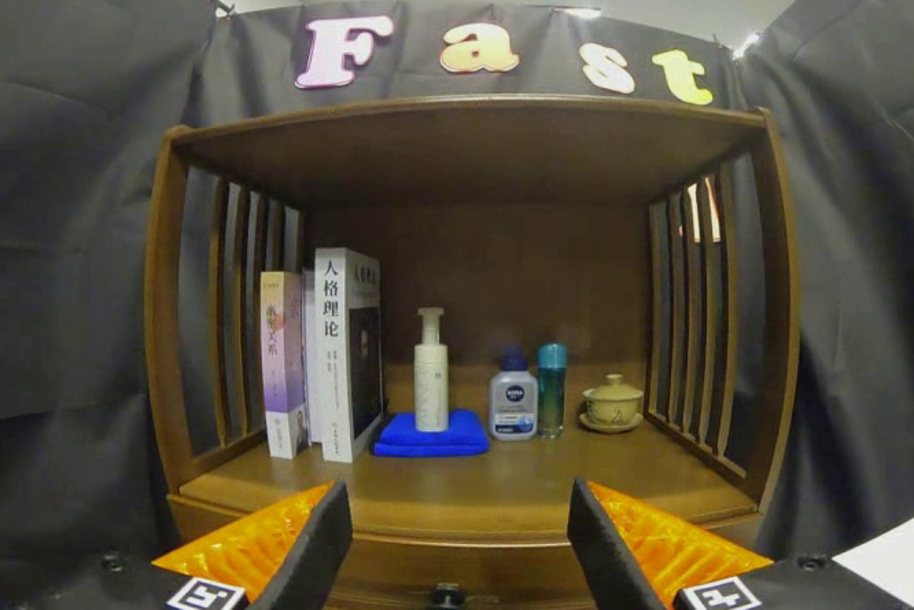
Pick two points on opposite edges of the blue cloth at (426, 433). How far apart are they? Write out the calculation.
True span ≈ 12.5 cm
Opposite edges: (378, 435), (484, 431)
Span in the image = √((484 − 378)² + (435 − 431)²) = 106 px
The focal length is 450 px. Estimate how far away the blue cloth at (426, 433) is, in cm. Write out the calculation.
Distance = focal length × true span / span in the image = 450 × 12.5 / 106 = 53.1 cm
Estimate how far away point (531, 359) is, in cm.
64.9
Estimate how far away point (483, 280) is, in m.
0.655
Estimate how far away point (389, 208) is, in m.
0.659
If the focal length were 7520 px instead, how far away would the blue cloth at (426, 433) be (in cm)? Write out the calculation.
Distance = focal length × true span / span in the image = 7520 × 12.5 / 106 = 886.8 cm
